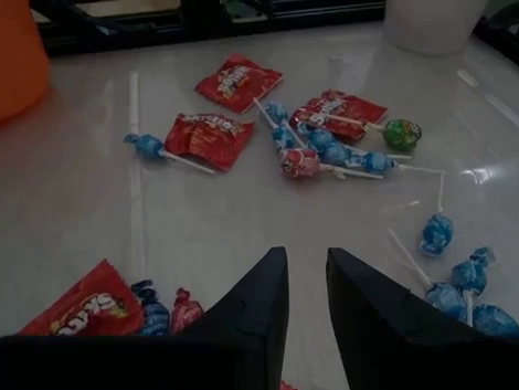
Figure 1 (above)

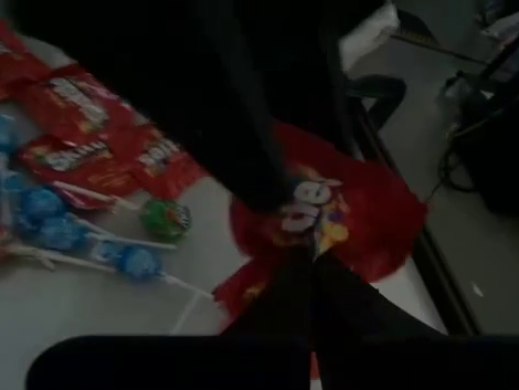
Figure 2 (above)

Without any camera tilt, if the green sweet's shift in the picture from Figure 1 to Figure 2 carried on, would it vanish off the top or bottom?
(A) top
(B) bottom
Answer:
B
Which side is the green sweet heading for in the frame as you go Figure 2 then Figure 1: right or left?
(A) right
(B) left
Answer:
A
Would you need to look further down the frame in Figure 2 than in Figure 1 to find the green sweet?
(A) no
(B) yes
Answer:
B
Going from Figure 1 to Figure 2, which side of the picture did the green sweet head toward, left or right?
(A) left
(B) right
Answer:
A
